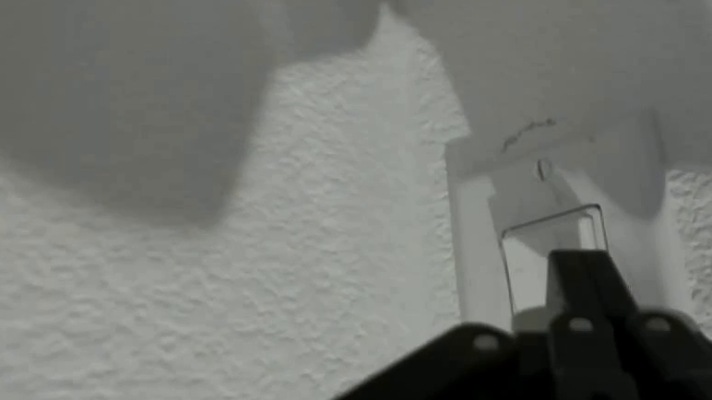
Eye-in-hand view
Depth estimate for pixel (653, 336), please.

About 0.116m from the camera.

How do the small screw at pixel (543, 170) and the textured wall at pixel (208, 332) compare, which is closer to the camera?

The closer one is the textured wall.

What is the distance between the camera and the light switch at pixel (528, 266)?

Maybe 0.195m.

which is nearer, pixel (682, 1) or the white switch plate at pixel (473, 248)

The closer one is pixel (682, 1).

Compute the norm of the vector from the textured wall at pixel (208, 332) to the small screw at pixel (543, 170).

Straight line: 0.106m.

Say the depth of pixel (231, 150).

Maybe 0.194m.

